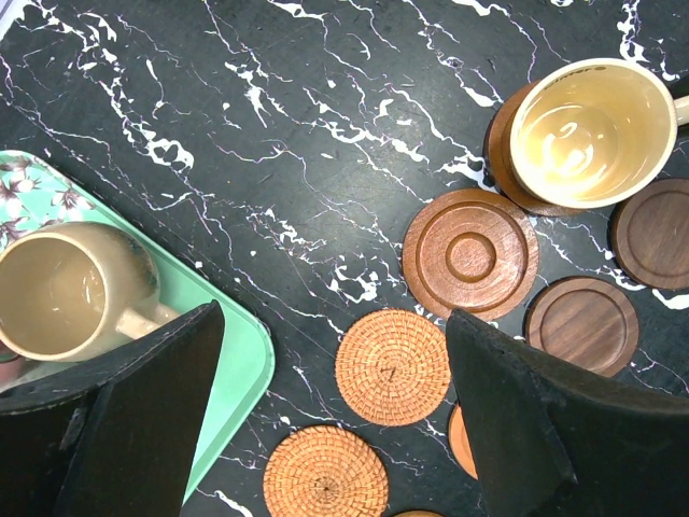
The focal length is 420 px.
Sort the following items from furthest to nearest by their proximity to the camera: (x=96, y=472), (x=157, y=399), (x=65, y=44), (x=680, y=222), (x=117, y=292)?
1. (x=65, y=44)
2. (x=680, y=222)
3. (x=117, y=292)
4. (x=157, y=399)
5. (x=96, y=472)

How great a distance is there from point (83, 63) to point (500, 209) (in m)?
0.37

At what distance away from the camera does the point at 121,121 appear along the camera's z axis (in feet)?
1.18

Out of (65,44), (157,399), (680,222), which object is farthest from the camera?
(65,44)

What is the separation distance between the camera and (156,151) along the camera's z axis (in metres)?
0.36

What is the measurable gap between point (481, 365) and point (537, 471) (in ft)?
0.11

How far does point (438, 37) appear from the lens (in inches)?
13.49

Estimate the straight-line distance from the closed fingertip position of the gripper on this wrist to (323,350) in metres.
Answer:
0.22

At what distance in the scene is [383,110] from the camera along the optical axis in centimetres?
34.8

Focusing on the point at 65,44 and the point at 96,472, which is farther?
the point at 65,44

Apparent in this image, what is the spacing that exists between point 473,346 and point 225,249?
0.916 ft

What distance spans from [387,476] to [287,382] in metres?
0.12

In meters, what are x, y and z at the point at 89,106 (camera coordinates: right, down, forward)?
(-0.213, -0.134, 0.361)

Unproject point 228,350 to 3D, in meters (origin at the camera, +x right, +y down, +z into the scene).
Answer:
(-0.092, 0.076, 0.361)

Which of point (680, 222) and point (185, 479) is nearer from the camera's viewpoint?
point (185, 479)

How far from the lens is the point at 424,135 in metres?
0.35

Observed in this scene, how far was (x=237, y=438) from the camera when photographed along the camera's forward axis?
14.48 inches

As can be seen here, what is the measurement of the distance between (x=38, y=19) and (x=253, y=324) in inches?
12.64

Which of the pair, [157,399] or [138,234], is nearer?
[157,399]

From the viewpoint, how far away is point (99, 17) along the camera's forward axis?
357mm

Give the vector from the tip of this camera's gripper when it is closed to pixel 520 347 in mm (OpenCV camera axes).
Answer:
(47, 2, -47)

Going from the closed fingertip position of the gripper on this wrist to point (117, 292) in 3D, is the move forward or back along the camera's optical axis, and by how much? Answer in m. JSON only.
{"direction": "forward", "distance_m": 0.129}

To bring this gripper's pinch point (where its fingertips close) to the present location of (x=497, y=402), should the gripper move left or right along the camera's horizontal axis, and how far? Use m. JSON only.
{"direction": "right", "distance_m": 0.040}

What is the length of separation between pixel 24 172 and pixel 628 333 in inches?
20.70

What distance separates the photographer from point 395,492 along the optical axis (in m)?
0.36

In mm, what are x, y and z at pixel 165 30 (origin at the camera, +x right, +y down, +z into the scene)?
(-145, -195, 354)

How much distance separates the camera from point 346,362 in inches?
13.94
